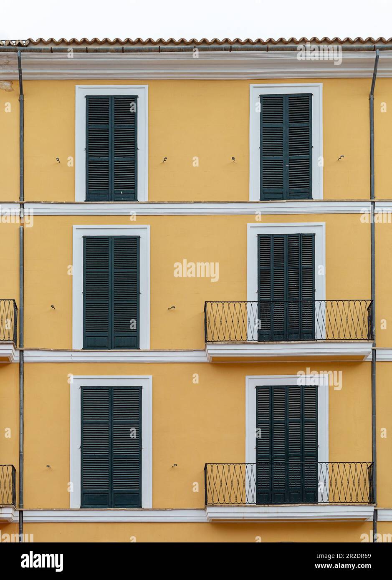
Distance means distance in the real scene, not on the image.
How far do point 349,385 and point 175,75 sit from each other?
722 cm

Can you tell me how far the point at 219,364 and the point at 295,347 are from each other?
1.60 m

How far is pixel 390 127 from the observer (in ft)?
75.4

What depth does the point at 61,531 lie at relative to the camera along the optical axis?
21797 mm

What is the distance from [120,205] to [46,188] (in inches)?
61.6

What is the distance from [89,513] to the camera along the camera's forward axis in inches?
859

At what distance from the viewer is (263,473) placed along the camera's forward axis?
71.9 feet

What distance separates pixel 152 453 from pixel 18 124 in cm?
722

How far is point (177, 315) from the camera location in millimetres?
22500

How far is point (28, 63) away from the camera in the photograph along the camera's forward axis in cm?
2289

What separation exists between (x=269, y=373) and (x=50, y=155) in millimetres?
6284

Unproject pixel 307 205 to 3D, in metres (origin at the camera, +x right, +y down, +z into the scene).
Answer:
(2.25, -1.71, 22.62)

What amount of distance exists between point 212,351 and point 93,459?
3.17m

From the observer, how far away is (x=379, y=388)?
73.0ft

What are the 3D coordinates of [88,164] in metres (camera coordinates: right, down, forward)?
(-2.20, -2.57, 22.91)

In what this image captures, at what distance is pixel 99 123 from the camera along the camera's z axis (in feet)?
75.4

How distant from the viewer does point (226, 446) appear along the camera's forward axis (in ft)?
72.5

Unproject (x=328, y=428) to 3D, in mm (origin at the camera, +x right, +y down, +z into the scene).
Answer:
(2612, 2731, 22109)
